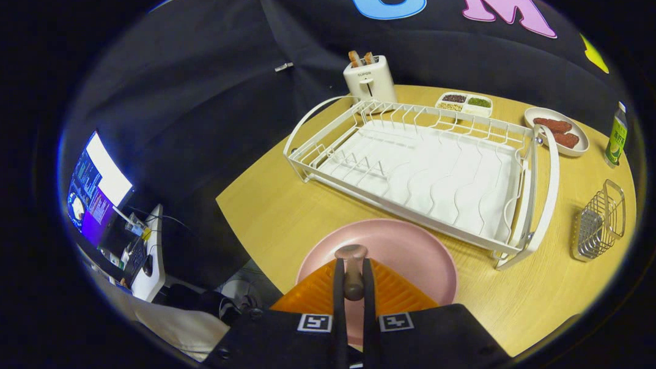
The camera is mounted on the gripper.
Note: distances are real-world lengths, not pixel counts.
> The point at x=279, y=171 from the point at x=263, y=135, distance?
about 53.7 centimetres
> The point at x=306, y=315 from the point at x=493, y=65, distance?
about 78.0 centimetres
> The point at x=288, y=41 from the point at x=408, y=164, distance?
about 94.1 centimetres
> The point at x=263, y=135 or the point at x=408, y=164, which one's closer?
the point at x=408, y=164
> which is nearer, the point at x=306, y=315 or the point at x=493, y=65
the point at x=306, y=315
> From the camera, how far is the point at x=279, y=171?
about 49.9 centimetres
> Let me know the depth of the point at x=288, y=41.
about 73.9 centimetres
